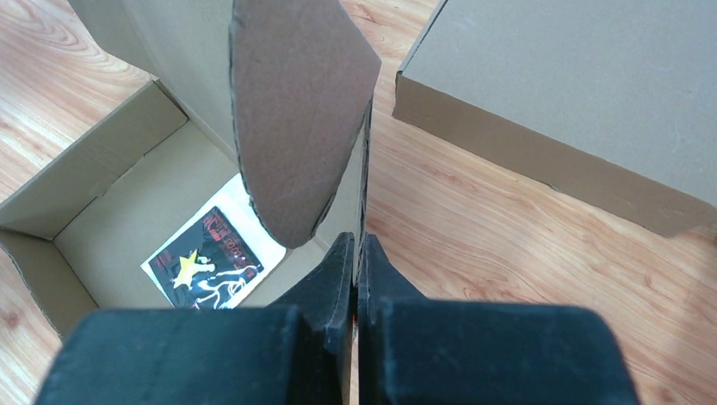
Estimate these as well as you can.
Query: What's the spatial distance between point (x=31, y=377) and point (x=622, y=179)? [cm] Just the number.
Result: 51.5
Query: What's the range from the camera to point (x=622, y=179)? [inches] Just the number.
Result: 11.0
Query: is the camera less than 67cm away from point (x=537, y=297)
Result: yes
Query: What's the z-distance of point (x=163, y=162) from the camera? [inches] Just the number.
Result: 14.3
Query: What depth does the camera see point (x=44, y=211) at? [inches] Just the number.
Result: 12.7
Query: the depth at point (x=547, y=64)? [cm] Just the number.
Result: 30.0
